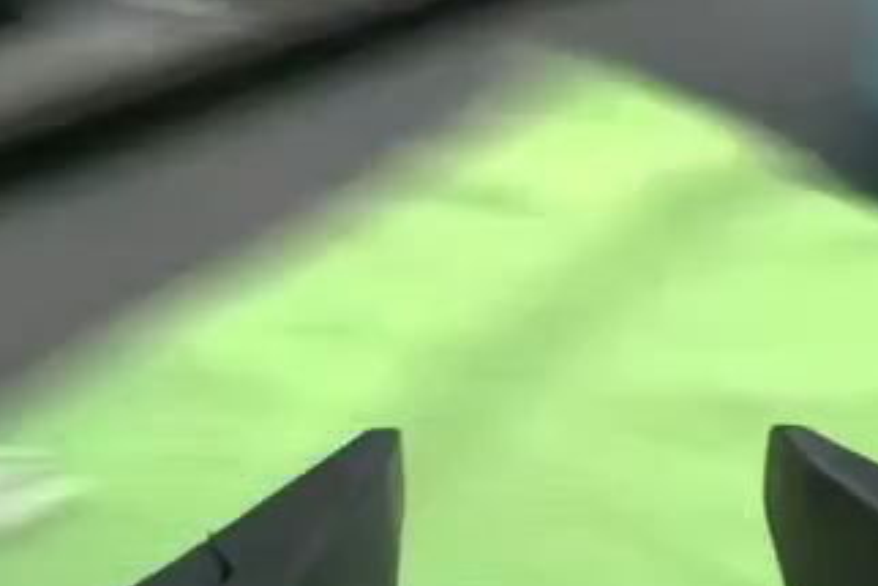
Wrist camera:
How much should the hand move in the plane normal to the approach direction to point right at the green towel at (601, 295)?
right: 1.8 cm / down: 3.2 cm
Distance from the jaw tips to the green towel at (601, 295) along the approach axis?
~16.5 cm
